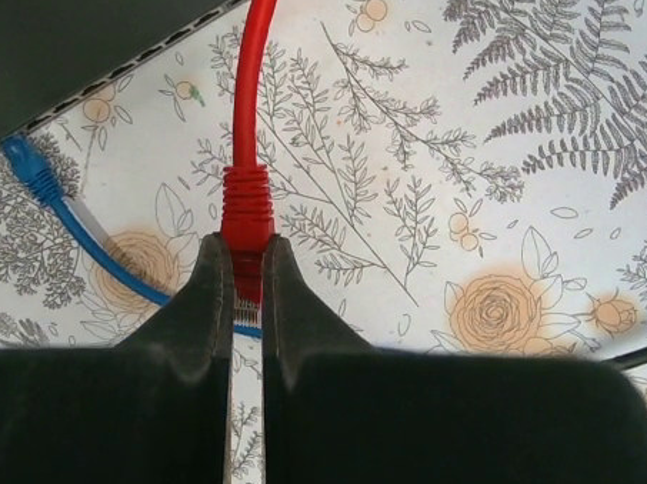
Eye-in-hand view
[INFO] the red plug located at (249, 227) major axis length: 0.033 metres
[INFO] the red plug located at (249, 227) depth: 0.142 metres
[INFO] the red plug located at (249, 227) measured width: 0.012 metres
